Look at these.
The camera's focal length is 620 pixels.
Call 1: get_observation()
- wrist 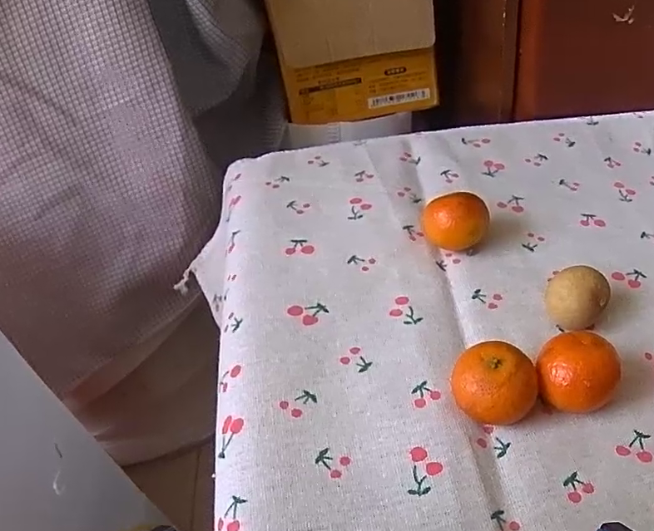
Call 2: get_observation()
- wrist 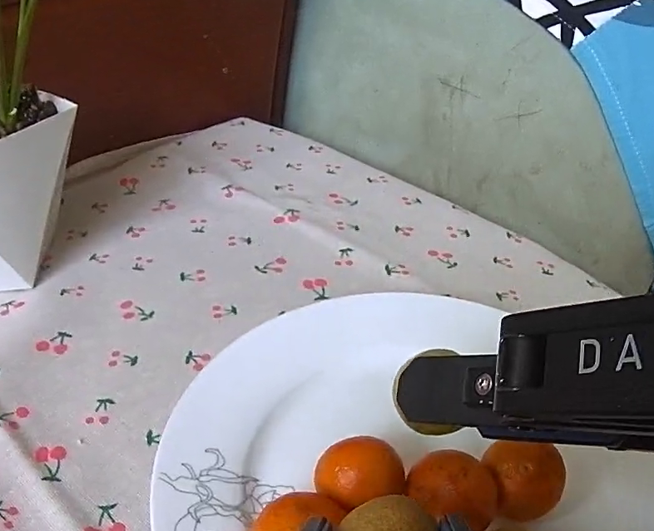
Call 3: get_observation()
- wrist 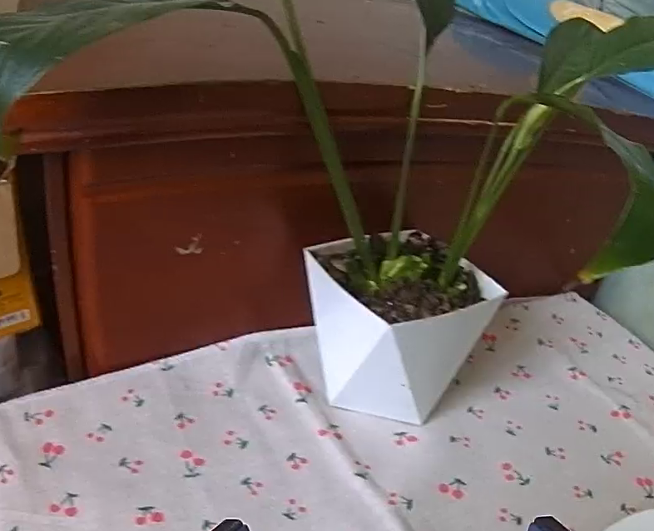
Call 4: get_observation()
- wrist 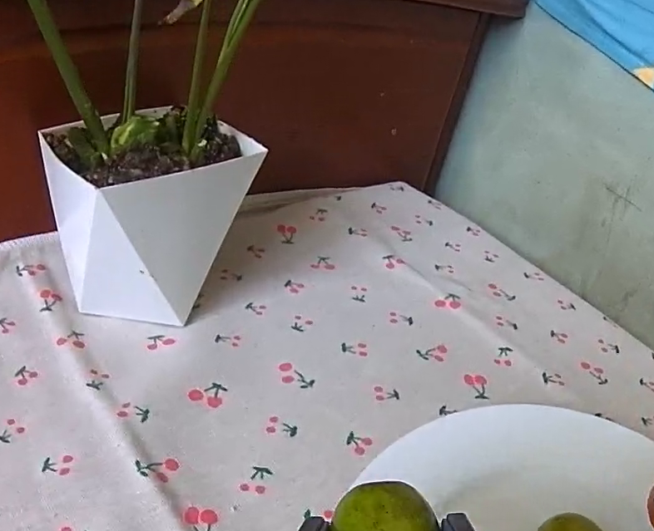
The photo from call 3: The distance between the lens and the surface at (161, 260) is 332 mm.
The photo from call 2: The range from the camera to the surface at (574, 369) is 96 mm.
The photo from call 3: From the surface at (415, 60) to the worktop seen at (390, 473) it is 252 mm.
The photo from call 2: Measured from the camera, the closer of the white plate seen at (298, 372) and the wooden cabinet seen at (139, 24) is the white plate.
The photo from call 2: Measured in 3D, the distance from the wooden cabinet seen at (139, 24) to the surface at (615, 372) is 371 mm.
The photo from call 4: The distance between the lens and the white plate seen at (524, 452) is 246 mm.
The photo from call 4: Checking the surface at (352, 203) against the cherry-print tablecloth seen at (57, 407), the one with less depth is the cherry-print tablecloth seen at (57, 407).
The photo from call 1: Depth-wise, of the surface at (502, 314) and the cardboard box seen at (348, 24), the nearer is the surface at (502, 314).
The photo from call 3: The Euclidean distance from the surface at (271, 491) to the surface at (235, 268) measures 128 mm.
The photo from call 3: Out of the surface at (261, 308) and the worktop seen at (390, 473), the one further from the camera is the surface at (261, 308).
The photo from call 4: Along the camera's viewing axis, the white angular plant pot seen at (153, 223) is 257 mm out.
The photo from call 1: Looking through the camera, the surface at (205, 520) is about 547 mm away.
